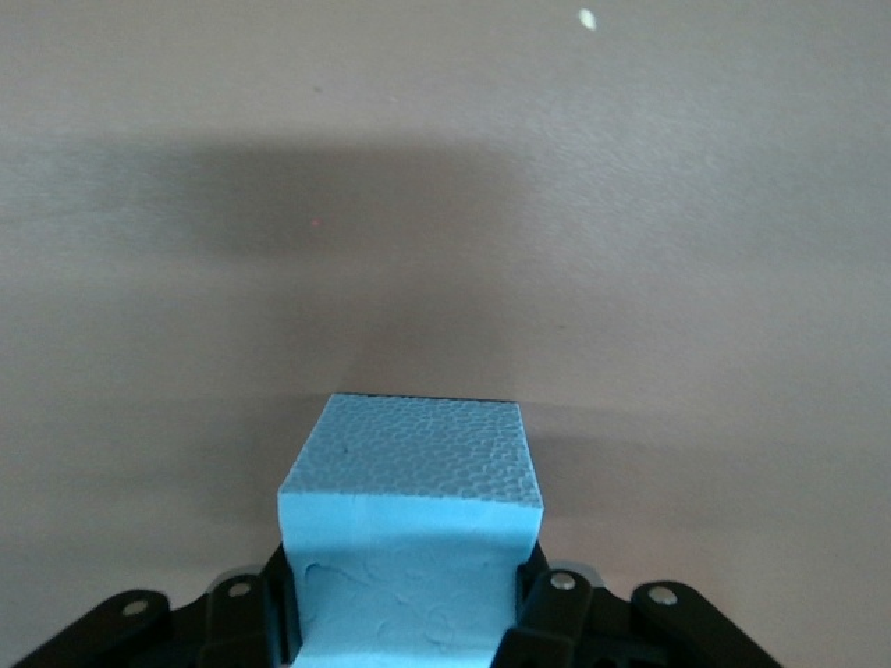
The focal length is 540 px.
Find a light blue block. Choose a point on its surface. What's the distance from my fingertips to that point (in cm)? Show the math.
Where the fingertips would meet: at (413, 532), depth: about 16.4 cm
Light blue block: at (409, 500), depth: about 12.0 cm
Ahead = object depth - fingertip depth = 12.0 - 16.4 = -4.4 cm
Right of the fingertips: about 0.2 cm
Down from the fingertips: about -2.3 cm
Distance = sqrt(ahead^2 + right^2 + down^2) = sqrt((-4.4)^2 + 0.2^2 + (-2.3)^2) = 5.0 cm
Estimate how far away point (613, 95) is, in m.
0.15
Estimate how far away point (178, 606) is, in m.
0.19
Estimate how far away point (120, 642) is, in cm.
9.6
